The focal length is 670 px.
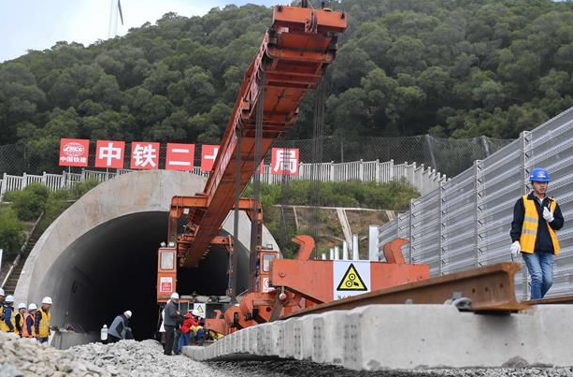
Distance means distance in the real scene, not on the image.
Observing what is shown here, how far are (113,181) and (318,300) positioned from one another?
41.3 ft

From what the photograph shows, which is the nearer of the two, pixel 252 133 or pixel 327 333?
pixel 327 333

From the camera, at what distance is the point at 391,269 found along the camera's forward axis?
898 cm

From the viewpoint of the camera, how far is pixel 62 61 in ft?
183

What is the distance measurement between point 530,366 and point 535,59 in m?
44.8

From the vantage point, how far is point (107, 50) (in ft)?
188

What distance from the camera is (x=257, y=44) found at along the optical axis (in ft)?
172

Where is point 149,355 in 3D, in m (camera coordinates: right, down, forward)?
(-2.33, 2.85, 11.57)

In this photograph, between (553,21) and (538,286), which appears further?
(553,21)

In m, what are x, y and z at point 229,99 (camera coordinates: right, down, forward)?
(-4.16, -6.53, 50.35)

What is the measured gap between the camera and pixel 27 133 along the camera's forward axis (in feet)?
157

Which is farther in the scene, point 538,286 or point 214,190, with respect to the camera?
point 214,190

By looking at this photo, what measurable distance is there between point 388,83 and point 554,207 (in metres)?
42.4

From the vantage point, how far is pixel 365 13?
192 feet

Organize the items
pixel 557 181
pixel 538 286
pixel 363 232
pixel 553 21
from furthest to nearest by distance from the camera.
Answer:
pixel 553 21
pixel 363 232
pixel 557 181
pixel 538 286

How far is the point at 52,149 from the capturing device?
43.5 m

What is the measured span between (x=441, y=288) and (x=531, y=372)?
291 cm

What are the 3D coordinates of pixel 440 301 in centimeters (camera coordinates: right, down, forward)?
(96, 71, 412)

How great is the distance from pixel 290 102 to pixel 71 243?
1056cm

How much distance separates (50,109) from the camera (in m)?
51.6

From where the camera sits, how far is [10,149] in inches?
1567

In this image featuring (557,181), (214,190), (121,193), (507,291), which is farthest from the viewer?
(121,193)

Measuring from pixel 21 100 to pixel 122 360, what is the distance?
1717 inches
